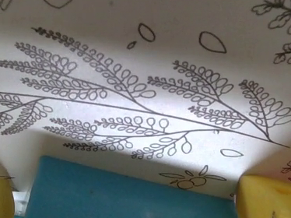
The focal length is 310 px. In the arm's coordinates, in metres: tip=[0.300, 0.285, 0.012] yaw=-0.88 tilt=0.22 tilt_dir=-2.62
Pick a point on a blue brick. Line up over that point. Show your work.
Blue brick: at (127, 216)
Where the gripper would land: (125, 191)
Offset right in the image: about 0.001 m
Offset up in the image: about 0.007 m (as if seen from straight overhead; perspective puts the point's pixel below the landing spot)
Image right, in the arm's axes = (cos(yaw), sin(yaw)) = (cos(-0.88), sin(-0.88)) = (0.637, -0.771)
Image up, in the arm's axes = (-sin(yaw), cos(yaw)) = (0.771, 0.637)
Move = offset right * image right + offset up * image up = 0.001 * (0.637, -0.771) + 0.007 * (0.771, 0.637) = (0.006, 0.004) m
Target = tip + move = (0.300, 0.285) + (0.006, 0.004) = (0.306, 0.289) m
Length of the move = sqrt(0.006^2 + 0.004^2) = 0.007 m
Lined up before moving (within 0.02 m)? 0.007 < 0.02, so yes
